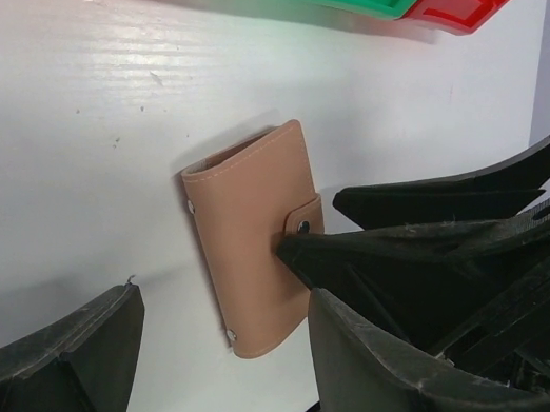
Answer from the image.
The leather near <255, 197>: how far in front of the fingers, along the direction the hand points, in cm? Roughly is fine. 7 cm
The leather near <255, 197>, left of the hand or right of it? Right
